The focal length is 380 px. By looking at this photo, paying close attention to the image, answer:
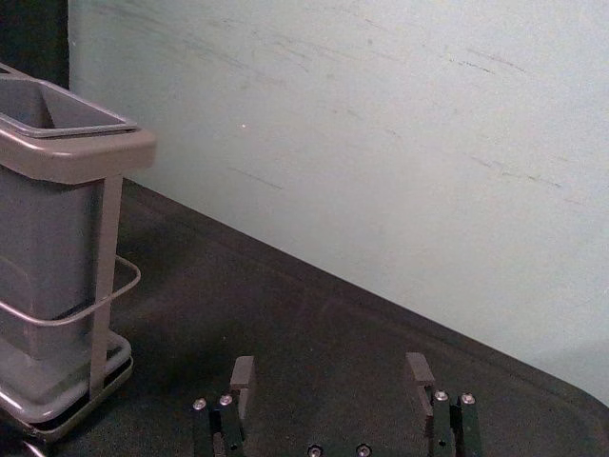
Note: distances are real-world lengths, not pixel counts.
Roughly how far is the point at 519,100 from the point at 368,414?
530mm

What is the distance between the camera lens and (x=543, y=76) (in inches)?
21.73

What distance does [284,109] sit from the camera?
0.689 meters

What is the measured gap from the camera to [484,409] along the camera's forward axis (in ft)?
1.050

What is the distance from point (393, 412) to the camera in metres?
0.286

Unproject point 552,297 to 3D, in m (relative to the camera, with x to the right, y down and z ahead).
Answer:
(0.442, 0.121, 0.660)

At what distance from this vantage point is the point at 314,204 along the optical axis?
739 millimetres

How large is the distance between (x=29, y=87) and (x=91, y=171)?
0.078 metres

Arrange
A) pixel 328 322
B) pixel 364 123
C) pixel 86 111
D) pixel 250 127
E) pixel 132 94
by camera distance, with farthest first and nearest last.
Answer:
pixel 132 94, pixel 250 127, pixel 364 123, pixel 328 322, pixel 86 111

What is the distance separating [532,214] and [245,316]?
21.05 inches

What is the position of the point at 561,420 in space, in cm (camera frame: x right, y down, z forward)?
(23.6, 17.5, 33.9)

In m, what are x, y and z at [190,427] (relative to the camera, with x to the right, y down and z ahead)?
(-0.068, 0.120, 0.225)

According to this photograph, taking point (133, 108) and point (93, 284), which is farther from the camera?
point (133, 108)

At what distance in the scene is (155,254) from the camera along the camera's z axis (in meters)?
0.360

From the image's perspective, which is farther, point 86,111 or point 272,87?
point 272,87

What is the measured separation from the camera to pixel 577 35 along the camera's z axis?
52.4 cm

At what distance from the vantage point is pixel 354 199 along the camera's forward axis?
0.710 metres

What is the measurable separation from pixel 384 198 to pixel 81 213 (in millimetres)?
586

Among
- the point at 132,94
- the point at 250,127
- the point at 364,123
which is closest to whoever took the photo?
the point at 364,123

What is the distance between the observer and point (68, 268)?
172 millimetres

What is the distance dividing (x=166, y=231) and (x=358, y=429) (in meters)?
0.266

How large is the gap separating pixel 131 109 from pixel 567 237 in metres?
0.864

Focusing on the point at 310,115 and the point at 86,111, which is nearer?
the point at 86,111
